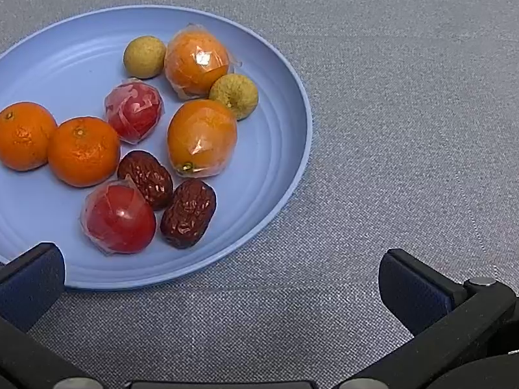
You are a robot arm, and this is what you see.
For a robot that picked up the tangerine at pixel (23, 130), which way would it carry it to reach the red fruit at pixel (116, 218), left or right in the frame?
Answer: right
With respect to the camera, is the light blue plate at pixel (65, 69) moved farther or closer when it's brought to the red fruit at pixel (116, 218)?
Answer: closer
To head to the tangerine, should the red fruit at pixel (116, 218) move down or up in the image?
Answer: up
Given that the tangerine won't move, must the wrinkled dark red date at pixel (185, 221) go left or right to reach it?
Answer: left
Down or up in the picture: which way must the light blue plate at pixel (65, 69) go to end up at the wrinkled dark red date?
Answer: down
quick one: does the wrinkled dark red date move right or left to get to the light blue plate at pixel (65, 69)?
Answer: left
